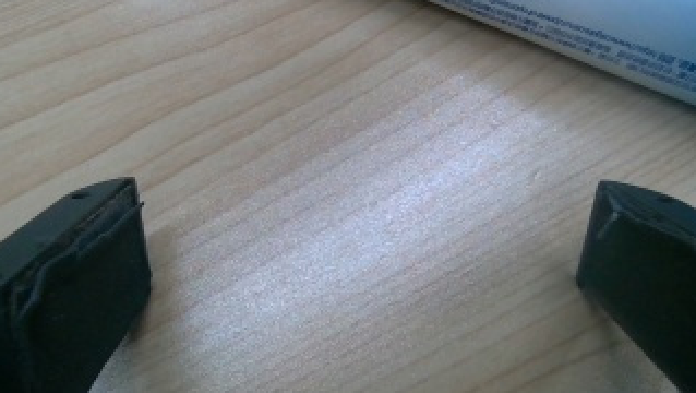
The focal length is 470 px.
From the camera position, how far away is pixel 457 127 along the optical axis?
0.118 metres

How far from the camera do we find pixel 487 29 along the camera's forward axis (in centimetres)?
13.2

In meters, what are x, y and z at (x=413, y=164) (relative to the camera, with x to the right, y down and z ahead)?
(0.015, -0.007, 0.113)

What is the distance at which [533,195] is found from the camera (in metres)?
0.112

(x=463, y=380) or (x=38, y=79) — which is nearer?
(x=463, y=380)

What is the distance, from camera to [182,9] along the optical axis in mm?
129

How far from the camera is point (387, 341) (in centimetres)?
9.6

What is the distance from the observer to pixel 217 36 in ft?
0.413

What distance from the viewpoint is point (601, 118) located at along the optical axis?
122 mm

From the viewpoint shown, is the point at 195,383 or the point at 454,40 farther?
the point at 454,40

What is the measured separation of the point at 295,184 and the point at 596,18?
0.261 feet

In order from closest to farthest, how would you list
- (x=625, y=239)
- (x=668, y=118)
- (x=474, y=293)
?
(x=625, y=239) → (x=474, y=293) → (x=668, y=118)

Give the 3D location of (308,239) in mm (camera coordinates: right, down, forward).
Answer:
(-9, 9, 104)

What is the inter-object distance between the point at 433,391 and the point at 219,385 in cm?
4.2

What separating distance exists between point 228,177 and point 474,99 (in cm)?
6.5

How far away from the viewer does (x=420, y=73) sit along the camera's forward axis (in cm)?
12.4

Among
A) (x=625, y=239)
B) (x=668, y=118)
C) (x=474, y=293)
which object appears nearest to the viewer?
(x=625, y=239)

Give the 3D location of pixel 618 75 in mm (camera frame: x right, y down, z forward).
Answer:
(69, -31, 122)

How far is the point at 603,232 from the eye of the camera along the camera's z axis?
0.085 meters

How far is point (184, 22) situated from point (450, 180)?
0.270ft

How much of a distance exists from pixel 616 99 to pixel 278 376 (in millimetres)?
108

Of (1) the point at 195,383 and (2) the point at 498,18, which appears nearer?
(1) the point at 195,383
